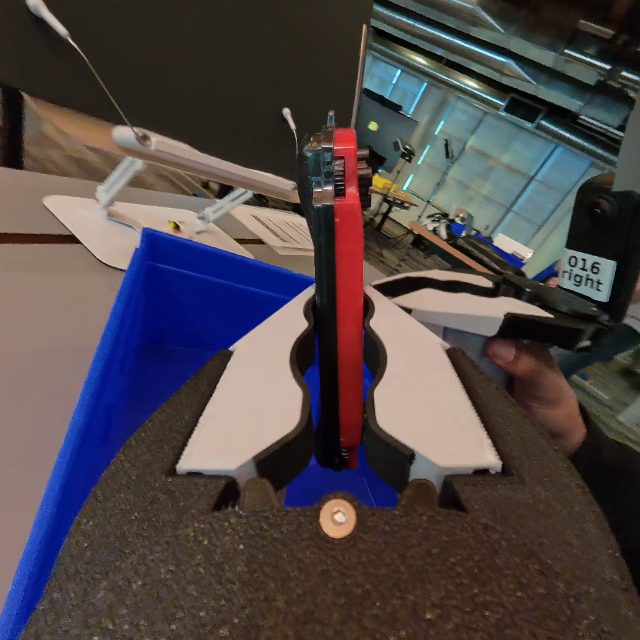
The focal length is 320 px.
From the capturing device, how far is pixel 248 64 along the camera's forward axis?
35.1 centimetres

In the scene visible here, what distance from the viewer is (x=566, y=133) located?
4616 millimetres

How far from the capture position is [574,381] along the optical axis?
3.537 m

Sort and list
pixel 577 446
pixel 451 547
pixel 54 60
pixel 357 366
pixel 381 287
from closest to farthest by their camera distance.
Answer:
pixel 451 547 → pixel 357 366 → pixel 381 287 → pixel 577 446 → pixel 54 60

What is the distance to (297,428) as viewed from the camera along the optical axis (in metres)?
0.072

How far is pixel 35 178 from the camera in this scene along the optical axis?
16.93 inches

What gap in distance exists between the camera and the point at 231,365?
3.55 inches

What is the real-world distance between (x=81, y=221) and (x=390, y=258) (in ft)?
13.265

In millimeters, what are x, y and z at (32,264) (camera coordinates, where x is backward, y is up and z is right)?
(-308, 50, -262)

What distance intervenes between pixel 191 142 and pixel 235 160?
0.052m

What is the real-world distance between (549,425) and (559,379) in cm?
3.4

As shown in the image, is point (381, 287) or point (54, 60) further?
point (54, 60)

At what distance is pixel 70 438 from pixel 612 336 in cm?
180.8

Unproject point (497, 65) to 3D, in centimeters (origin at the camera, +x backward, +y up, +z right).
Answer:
(-405.6, 340.8, 239.9)

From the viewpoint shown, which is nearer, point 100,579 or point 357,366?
point 100,579

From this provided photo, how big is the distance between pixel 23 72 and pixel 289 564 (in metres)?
0.344

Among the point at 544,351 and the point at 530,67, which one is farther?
the point at 530,67

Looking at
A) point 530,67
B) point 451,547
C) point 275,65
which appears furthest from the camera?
point 530,67

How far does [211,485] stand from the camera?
6.2 centimetres

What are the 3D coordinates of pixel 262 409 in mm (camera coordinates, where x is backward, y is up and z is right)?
(-77, -21, -13)

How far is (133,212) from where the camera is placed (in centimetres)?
46.2

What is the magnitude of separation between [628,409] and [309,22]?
4.497m

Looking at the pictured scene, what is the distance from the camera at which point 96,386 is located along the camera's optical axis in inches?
5.04
